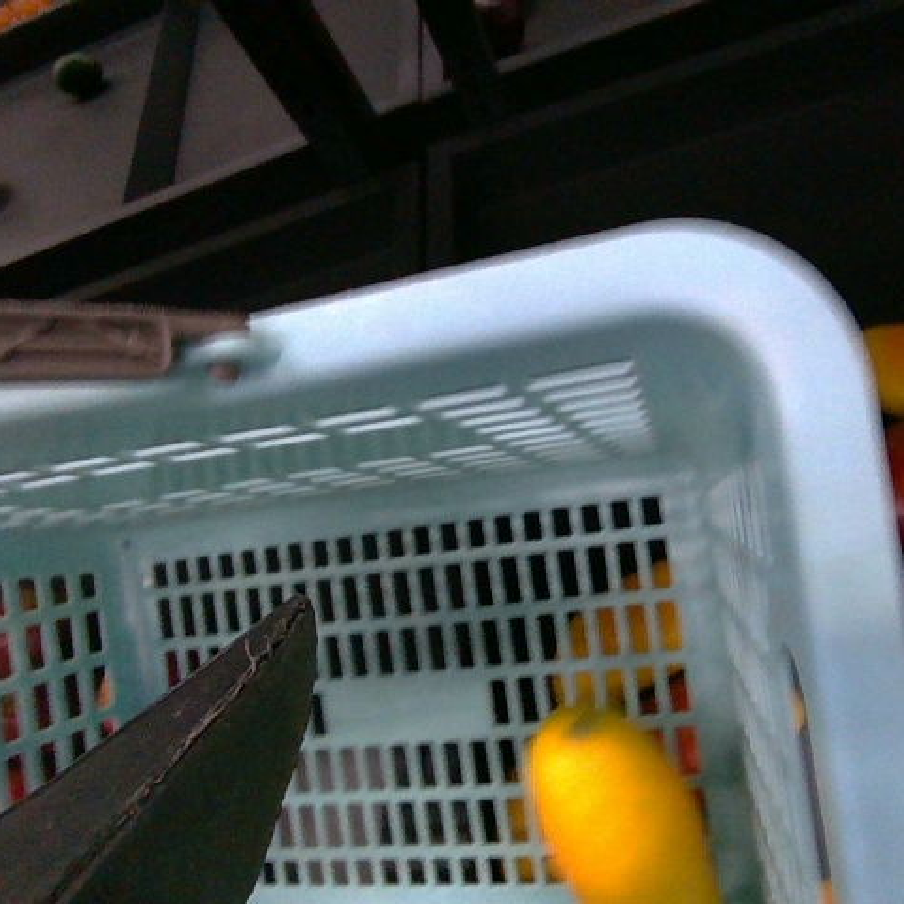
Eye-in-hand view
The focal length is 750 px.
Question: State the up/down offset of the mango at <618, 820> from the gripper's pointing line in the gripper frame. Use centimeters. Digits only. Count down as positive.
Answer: 19.8

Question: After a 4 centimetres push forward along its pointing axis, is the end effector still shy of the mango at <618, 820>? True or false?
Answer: True

